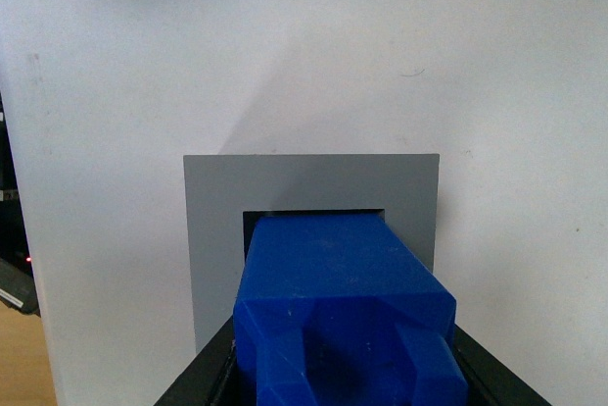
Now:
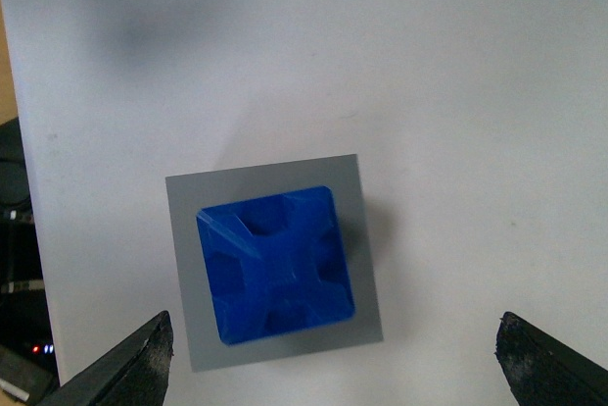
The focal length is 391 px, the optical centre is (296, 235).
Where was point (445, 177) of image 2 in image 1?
[513, 164]
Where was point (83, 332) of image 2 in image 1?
[72, 302]
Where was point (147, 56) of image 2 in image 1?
out of view
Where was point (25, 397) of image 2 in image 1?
[20, 304]
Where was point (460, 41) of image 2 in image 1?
out of view
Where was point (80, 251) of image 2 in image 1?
[69, 208]
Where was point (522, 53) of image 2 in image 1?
out of view
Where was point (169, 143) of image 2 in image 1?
[184, 84]
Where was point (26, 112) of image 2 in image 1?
out of view
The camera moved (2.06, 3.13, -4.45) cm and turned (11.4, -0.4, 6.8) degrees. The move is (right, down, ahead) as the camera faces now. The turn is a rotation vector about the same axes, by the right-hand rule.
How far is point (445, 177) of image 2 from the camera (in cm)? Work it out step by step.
Same point in image 1: (513, 164)
Lens distortion: small
Corrected for the turn = (513, 164) rotated by (-11.4, 0.4, -6.8) degrees = (507, 217)
Shift in x = 507 − 445 = 62 px
Pixels from centre = 507 − 296 = 211 px
Depth = (focal length × move right − pixels from centre × move ahead) ÷ shift = (391 × 2.06 − 211 × (-4.45)) ÷ 62 = (805.46 − (-938.95)) ÷ 62 = 1744.41 ÷ 62 = 28.1 cm
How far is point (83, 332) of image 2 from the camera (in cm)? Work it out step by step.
Same point in image 1: (72, 302)
Lens distortion: small
Corrected for the turn = (72, 302) rotated by (-11.4, 0.4, -6.8) degrees = (76, 414)
Shift in y = 414 − 332 = 82 px
Pixels from centre = 414 − 235 = 179 px
Depth = (focal length × move down − pixels from centre × move ahead) ÷ shift = (391 × 3.13 − 179 × (-4.45)) ÷ 82 = (1223.83 − (-796.55)) ÷ 82 = 2020.38 ÷ 82 = 24.6 cm
